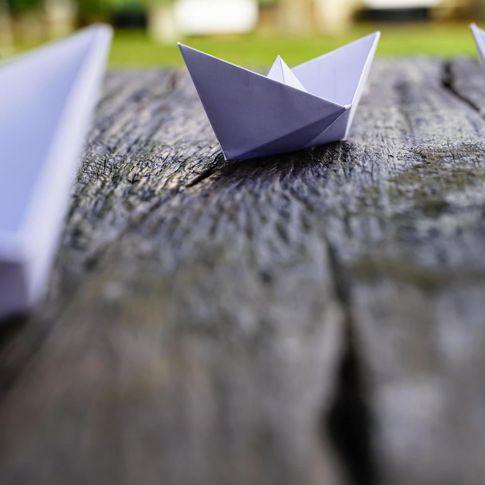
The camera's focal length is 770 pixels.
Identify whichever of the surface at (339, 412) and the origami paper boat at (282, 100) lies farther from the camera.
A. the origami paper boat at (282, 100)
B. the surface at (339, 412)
A
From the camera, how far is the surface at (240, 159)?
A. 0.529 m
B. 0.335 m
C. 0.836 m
A
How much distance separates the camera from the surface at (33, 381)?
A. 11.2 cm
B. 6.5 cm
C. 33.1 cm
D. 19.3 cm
C
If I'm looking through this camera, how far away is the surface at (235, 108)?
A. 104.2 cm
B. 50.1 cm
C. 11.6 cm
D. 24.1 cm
B
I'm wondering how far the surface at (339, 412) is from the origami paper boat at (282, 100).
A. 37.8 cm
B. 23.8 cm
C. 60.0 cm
B
